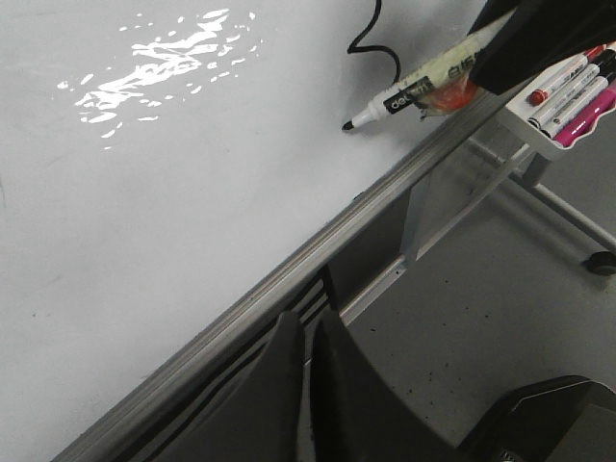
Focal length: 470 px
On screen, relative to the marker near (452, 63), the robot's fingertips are lower.
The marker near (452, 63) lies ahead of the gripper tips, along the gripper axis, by 145 mm.
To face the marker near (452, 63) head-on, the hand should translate 73 mm to the right and 58 mm up.
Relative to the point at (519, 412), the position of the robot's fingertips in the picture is higher.
